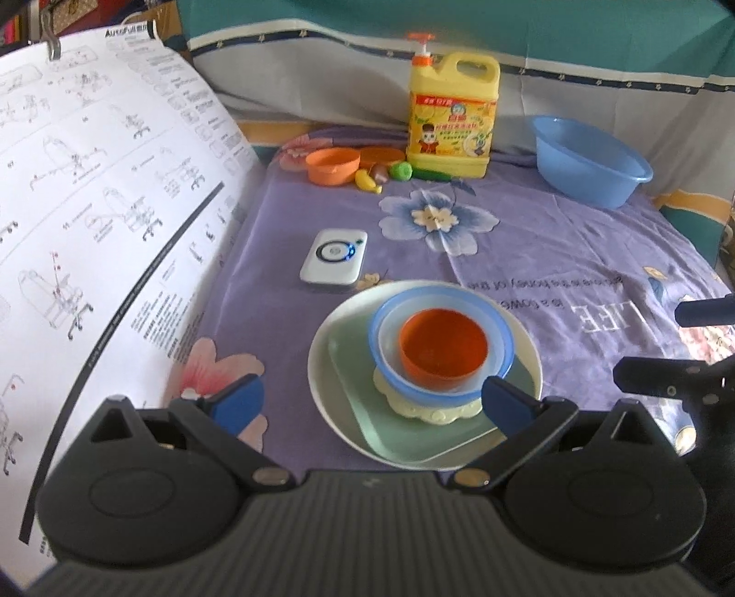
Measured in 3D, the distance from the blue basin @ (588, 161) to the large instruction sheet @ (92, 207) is 69cm.
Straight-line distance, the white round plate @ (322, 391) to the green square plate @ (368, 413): 4cm.
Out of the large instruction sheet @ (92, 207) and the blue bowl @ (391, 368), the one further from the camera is the large instruction sheet.
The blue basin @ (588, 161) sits 44cm from the camera.
